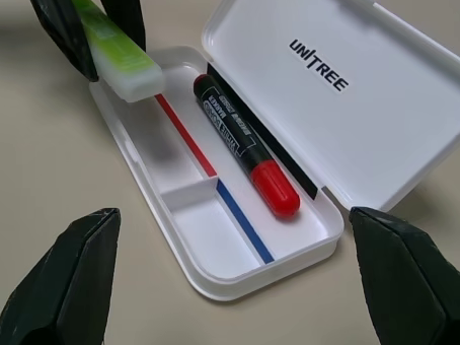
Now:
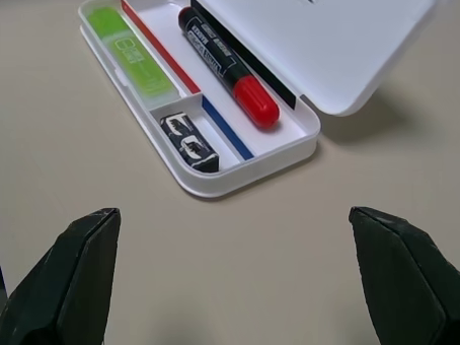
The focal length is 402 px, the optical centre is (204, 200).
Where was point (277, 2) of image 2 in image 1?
[300, 82]
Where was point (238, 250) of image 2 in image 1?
out of view
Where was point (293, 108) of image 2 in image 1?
[313, 198]
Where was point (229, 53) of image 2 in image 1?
[248, 131]
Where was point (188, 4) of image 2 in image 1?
[205, 71]
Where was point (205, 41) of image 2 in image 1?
[222, 114]
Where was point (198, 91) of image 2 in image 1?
[213, 174]
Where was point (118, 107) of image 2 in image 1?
[125, 182]
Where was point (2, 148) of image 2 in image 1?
out of view
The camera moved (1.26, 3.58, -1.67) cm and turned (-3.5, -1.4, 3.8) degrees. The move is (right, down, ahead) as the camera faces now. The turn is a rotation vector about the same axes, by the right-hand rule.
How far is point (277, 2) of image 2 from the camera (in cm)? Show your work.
Match in image 1: (300, 82)
Lens distortion: small
Without the rotation = (300, 82) rotated by (3.5, 1.4, -3.8) degrees = (303, 47)
Shift in y = 47 − 2 = 45 px
Pixels from centre = 47 − 200 = -153 px
Depth = (focal length × move down − pixels from centre × move ahead) ÷ shift = (402 × 3.58 − (-153) × (-1.67)) ÷ 45 = (1439.16 − 255.51) ÷ 45 = 1183.65 ÷ 45 = 26.3 cm
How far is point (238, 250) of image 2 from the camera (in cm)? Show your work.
Match in image 1: out of view, so can't triangulate
Depth by eye ≈ 18.4 cm
